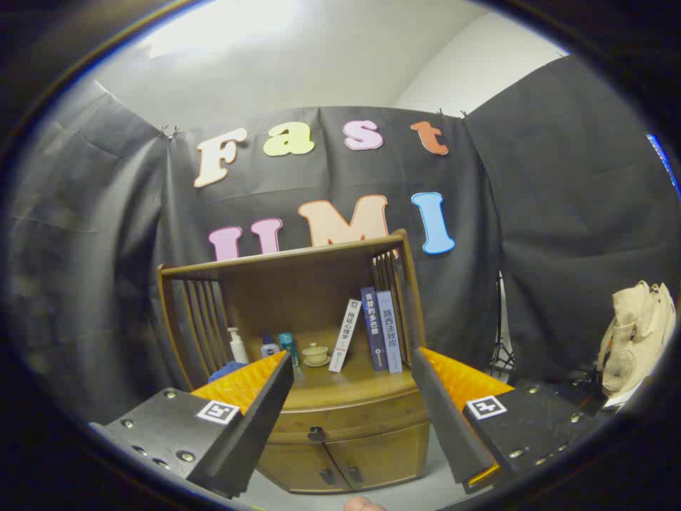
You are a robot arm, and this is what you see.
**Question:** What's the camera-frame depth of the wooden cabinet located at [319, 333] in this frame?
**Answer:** Approximately 0.745 metres.

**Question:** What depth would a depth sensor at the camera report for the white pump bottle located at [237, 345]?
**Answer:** Looks like 0.614 metres.

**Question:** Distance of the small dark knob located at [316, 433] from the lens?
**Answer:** It's 0.354 metres away.

